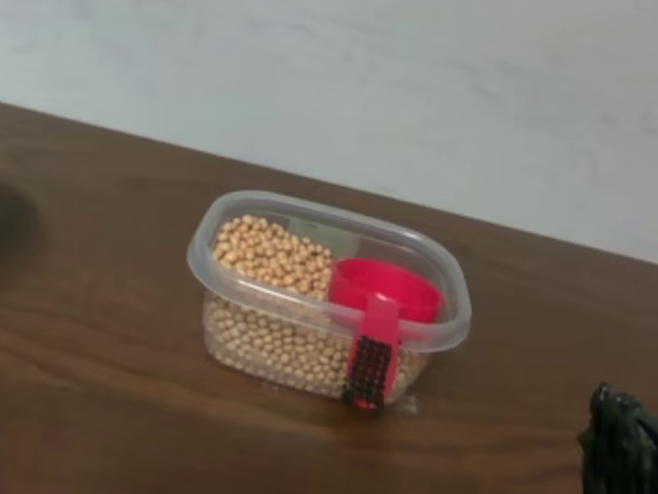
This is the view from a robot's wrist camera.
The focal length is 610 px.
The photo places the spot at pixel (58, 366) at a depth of 315 millimetres.
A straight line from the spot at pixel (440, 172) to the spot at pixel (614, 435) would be 542 millimetres long.
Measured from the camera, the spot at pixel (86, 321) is 352 millimetres away.
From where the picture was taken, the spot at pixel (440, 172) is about 615 millimetres away.
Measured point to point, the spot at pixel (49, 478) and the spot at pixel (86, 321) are 112 millimetres apart.
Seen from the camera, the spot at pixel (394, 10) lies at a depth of 542 millimetres.
